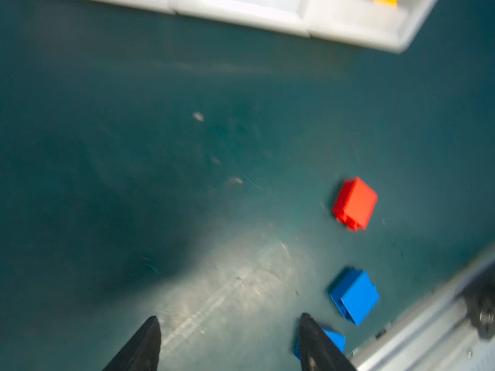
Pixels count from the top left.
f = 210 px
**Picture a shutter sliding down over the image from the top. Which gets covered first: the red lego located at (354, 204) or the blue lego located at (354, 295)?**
The red lego

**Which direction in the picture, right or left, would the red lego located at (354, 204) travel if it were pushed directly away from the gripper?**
Right

